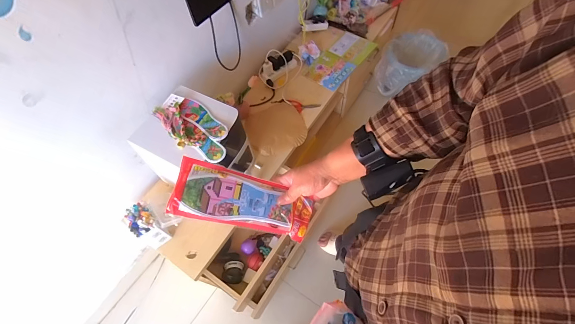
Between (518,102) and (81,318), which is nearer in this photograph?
(518,102)

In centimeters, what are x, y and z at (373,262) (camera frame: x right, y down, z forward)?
(9.9, 11.6, 31.9)

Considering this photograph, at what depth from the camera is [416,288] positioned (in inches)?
8.95

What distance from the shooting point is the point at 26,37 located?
0.572 meters

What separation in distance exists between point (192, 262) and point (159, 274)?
512 mm

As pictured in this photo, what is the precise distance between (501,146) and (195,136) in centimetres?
70.5

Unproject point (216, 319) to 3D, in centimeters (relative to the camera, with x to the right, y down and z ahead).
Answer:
(-33.3, 73.8, 129.2)

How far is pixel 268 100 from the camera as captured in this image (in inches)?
46.58

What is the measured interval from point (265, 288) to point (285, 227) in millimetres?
726

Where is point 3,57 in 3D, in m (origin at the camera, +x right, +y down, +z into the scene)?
(-0.577, -0.212, 0.560)

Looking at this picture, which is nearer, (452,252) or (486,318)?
(486,318)

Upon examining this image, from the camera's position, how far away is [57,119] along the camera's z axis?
70.3 centimetres

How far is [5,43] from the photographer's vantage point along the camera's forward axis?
0.550 m

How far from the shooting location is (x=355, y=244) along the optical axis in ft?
1.444

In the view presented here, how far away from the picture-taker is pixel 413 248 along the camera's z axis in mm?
239

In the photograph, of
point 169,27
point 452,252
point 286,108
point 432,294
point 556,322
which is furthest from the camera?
point 286,108

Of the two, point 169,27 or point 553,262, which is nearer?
point 553,262

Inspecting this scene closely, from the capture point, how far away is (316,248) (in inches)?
49.50

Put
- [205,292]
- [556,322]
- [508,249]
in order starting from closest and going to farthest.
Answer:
[556,322], [508,249], [205,292]

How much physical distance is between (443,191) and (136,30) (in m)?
0.859

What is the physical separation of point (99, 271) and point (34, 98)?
2.878 feet

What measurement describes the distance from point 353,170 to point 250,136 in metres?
0.717

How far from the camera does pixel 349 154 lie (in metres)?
0.404
